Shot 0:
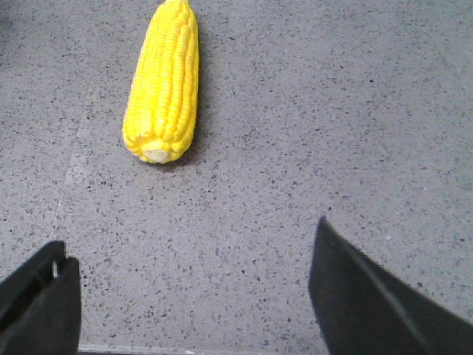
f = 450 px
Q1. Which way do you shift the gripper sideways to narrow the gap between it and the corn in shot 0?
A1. left

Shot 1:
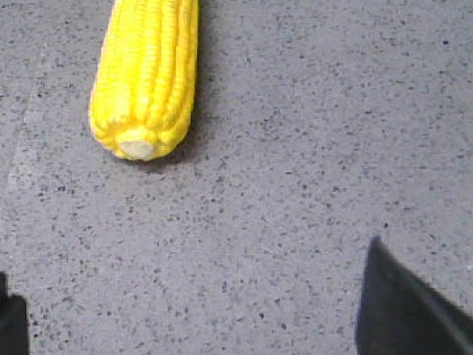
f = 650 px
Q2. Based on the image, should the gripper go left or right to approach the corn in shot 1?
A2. left

